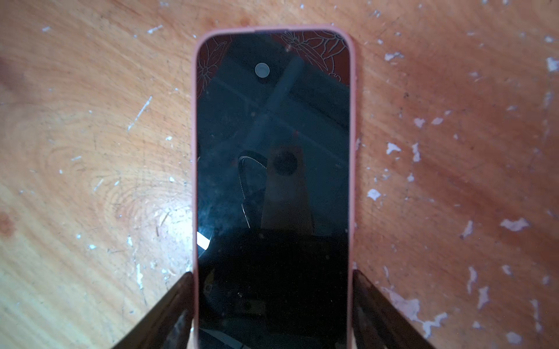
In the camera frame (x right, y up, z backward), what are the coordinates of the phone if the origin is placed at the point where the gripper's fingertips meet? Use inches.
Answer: (0.0, 3.2, 0.0)
